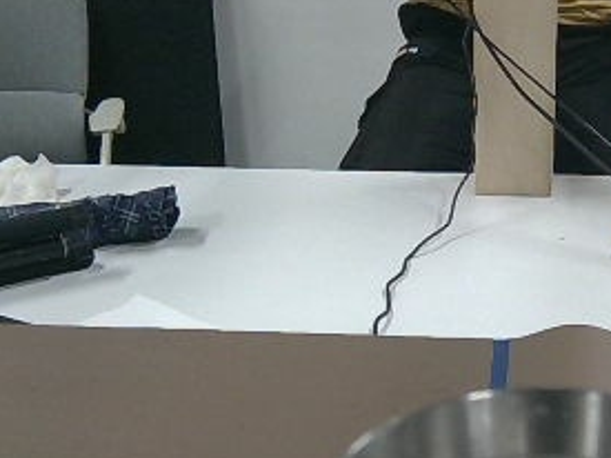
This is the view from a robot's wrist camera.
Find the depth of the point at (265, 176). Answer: 135.3 centimetres
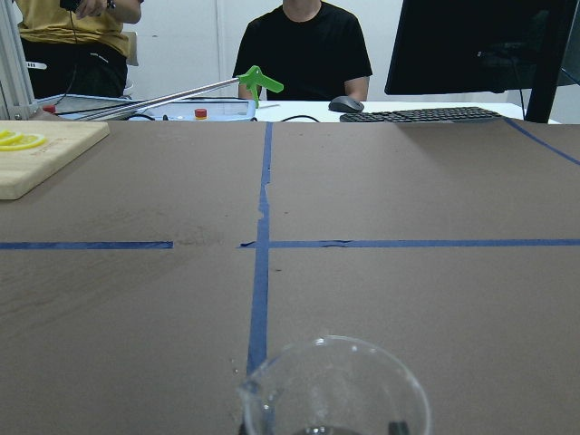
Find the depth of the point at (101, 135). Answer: 57.9 centimetres
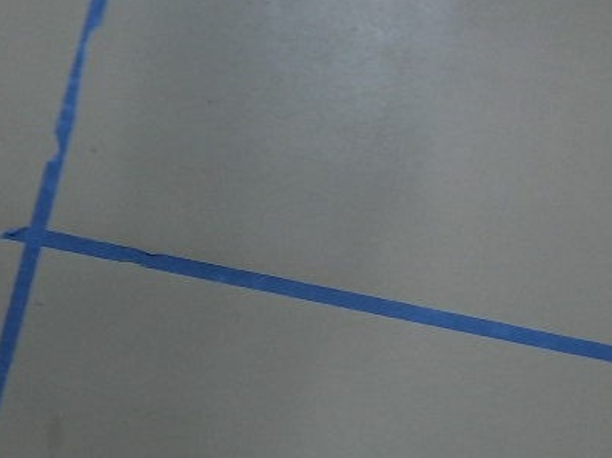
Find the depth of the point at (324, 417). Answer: 41.0 centimetres
